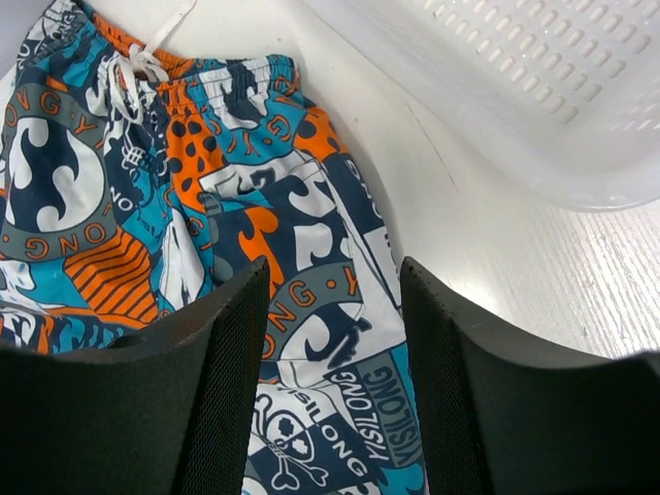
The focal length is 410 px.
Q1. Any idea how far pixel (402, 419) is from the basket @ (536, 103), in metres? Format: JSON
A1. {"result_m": 0.174}

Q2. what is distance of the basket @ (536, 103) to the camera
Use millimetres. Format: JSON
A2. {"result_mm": 196}

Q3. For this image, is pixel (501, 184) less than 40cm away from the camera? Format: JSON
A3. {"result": true}

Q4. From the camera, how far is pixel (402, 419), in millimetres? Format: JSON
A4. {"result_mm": 209}

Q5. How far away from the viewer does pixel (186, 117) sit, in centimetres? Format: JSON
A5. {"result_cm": 25.4}

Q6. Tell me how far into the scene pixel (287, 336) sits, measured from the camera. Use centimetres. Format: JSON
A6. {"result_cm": 23.1}

